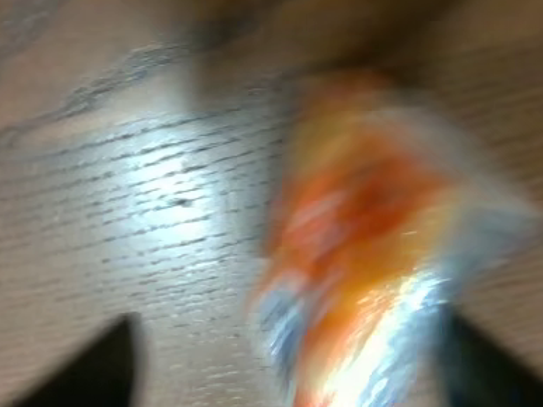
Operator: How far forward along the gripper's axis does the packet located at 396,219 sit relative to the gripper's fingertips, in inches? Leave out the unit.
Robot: 0.4
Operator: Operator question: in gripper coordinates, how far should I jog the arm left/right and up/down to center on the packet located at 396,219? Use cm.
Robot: right by 2.4; up by 2.6
